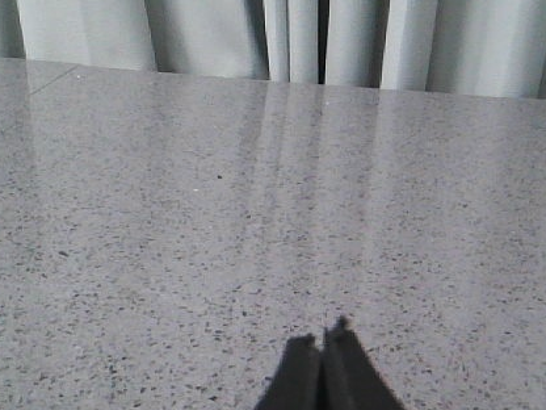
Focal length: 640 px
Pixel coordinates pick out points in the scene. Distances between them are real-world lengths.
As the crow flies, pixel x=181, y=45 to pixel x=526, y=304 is 50cm.
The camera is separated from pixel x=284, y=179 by 42cm.
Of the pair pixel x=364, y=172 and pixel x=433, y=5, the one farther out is pixel x=433, y=5.
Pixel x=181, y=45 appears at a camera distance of 69cm.
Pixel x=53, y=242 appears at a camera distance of 33cm.
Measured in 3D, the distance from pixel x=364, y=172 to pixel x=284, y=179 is 6cm.
